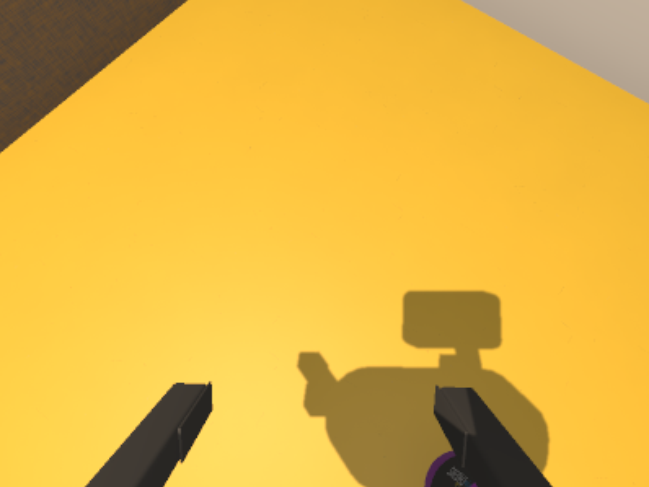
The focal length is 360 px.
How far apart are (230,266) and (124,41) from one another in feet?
0.86

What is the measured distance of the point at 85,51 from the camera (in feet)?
1.16

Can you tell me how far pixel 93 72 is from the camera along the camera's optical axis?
1.214 ft

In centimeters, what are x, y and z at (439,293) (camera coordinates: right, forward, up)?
(9.3, 28.9, -4.2)

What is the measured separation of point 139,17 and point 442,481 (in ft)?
1.57

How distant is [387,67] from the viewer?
1.219ft

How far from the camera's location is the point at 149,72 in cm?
37.3

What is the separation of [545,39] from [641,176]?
164 millimetres

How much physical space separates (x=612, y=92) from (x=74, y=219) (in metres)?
0.51

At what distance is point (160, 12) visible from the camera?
1.281 feet

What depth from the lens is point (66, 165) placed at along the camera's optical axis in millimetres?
337

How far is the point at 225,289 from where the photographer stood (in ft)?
0.96

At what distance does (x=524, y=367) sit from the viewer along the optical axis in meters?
0.27

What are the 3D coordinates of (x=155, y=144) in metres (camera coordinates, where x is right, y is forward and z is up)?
(-0.157, 0.343, 0.090)

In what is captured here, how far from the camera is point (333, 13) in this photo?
0.40 m

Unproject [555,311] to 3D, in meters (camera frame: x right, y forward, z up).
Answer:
(0.184, 0.282, -0.056)
